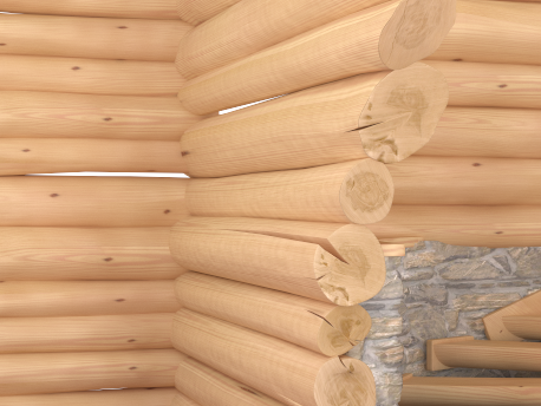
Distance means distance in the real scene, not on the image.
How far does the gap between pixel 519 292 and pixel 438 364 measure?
0.89 m

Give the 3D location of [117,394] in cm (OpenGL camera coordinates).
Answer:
(-127, -160, -864)

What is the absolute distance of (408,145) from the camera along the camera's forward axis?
5738mm

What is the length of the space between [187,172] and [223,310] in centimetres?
181

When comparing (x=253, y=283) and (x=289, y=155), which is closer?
(x=289, y=155)

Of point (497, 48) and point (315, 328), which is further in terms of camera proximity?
point (497, 48)

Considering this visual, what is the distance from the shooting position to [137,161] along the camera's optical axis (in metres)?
8.66

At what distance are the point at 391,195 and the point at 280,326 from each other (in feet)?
3.73

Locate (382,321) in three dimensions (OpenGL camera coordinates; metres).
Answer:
(0.63, -0.67, -6.02)

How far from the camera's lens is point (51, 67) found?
27.4 ft

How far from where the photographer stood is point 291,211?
6.57 m

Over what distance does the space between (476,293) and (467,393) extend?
3.39ft

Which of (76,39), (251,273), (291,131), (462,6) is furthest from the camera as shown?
(76,39)

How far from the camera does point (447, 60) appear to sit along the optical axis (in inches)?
298

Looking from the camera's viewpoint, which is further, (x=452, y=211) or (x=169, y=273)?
(x=169, y=273)

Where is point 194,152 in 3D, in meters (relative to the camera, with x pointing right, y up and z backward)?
(-0.61, 0.40, -8.41)

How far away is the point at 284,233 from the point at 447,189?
1.61 meters

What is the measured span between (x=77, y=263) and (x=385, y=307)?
10.5ft

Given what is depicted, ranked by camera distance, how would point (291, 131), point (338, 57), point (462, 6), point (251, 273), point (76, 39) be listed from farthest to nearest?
point (76, 39)
point (462, 6)
point (251, 273)
point (291, 131)
point (338, 57)

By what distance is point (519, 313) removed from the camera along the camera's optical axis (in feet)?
25.5

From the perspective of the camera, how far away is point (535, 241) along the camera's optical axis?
306 inches

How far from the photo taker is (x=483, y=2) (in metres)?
7.61

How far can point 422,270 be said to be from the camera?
747cm
